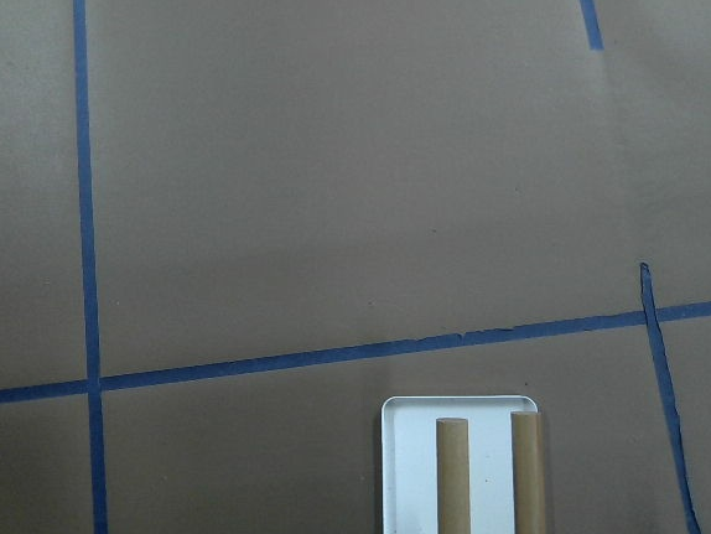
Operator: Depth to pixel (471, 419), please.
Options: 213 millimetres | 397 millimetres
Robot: 397 millimetres
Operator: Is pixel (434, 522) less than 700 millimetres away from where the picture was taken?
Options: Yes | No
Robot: Yes
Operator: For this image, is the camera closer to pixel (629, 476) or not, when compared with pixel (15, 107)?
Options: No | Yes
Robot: Yes
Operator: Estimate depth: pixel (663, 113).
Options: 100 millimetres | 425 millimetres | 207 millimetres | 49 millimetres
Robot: 425 millimetres
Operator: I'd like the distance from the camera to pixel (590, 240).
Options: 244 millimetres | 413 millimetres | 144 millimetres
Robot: 413 millimetres
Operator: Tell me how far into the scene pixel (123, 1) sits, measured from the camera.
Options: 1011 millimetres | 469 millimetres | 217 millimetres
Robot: 469 millimetres
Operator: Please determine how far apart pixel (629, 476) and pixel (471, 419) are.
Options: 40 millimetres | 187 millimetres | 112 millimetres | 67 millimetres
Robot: 112 millimetres
